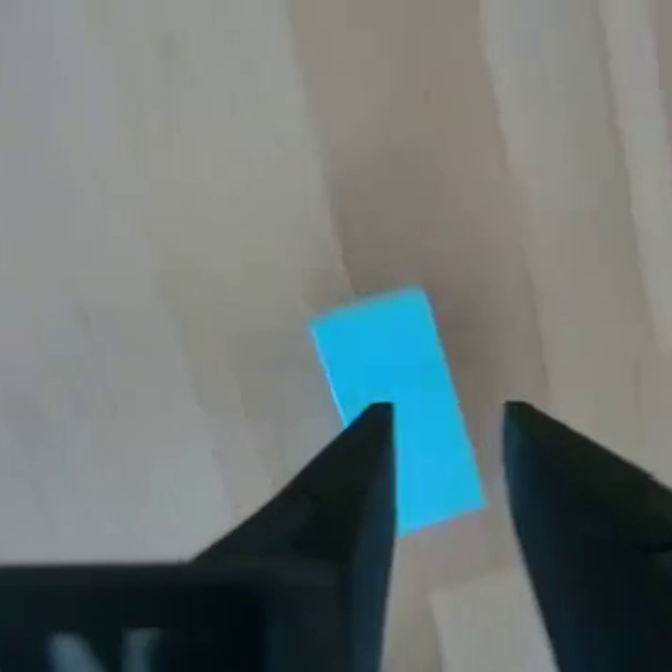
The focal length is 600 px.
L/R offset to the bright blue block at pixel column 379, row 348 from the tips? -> 1.3 cm left.
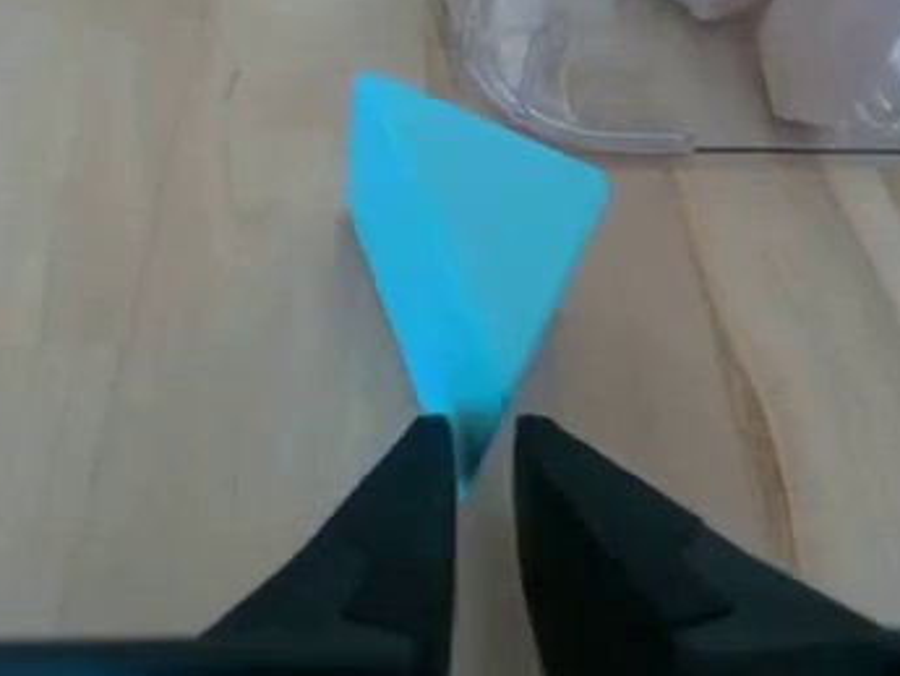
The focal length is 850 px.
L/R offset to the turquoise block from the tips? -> 0.3 cm left.
